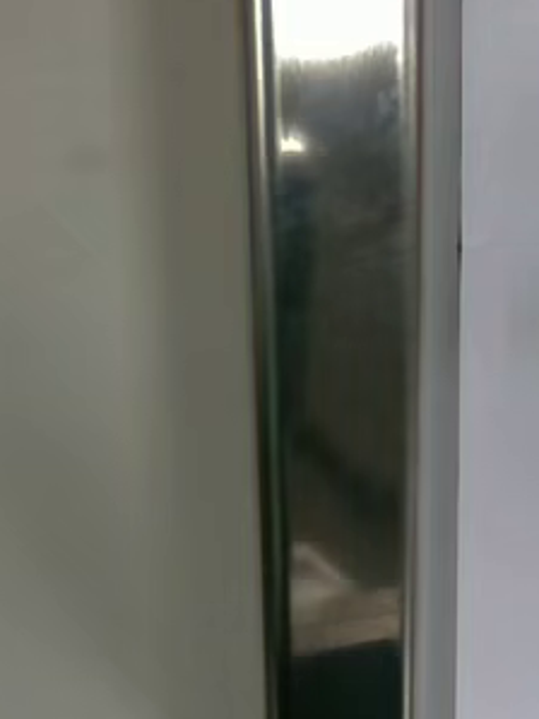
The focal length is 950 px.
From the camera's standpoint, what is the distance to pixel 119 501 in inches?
4.56

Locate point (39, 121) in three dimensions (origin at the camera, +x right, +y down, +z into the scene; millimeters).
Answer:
(-25, -25, 110)

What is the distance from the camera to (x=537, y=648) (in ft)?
0.387

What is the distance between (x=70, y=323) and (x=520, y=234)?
0.053 meters

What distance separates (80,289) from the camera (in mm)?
112

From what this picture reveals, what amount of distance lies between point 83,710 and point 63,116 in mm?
72

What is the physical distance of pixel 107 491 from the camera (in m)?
0.116

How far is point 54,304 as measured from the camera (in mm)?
113

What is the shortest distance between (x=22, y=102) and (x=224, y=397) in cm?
3.9

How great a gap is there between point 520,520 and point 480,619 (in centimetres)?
1.4

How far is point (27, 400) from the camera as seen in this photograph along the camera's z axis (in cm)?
11.4

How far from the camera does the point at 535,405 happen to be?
11.3cm

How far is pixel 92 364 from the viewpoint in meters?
0.113

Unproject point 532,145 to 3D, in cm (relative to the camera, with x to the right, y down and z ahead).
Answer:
(3.0, -2.4, 11.0)

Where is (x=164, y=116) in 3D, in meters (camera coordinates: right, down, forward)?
(-0.011, -0.026, 0.110)

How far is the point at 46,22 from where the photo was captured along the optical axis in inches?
4.30
